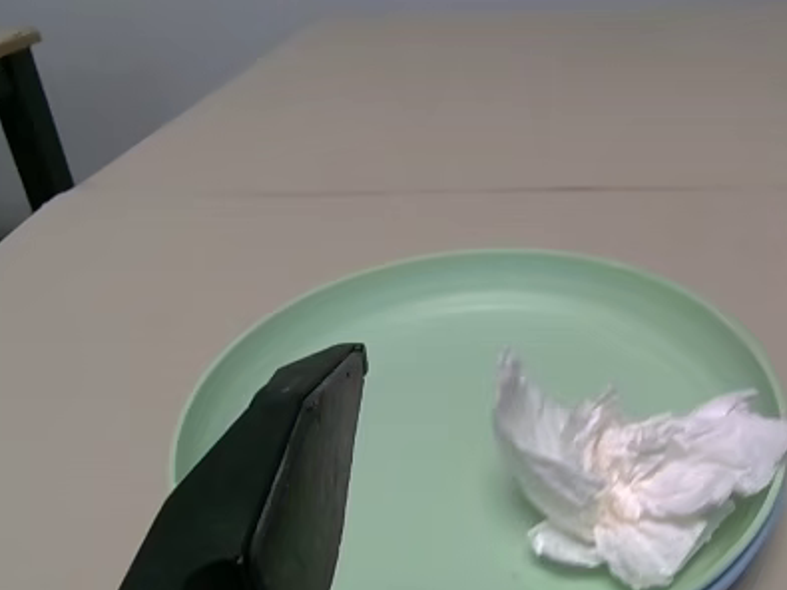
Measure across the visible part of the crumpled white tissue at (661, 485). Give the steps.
Actual size ~ 6.4 cm
Endpoints: (509, 463), (747, 498)
Apparent size = sqrt((747 - 509)**2 + (498 - 463)**2) = 241 px
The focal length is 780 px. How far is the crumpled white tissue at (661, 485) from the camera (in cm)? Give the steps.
Distance from the camera = focal length * actual size / apparent size = 780 * 6.4 / 241 = 20.7 cm
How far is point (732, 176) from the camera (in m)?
0.472
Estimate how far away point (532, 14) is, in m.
0.971
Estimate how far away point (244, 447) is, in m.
0.088
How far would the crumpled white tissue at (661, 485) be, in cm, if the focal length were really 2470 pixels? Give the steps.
Distance from the camera = focal length * actual size / apparent size = 2470 * 6.4 / 241 = 65.6 cm
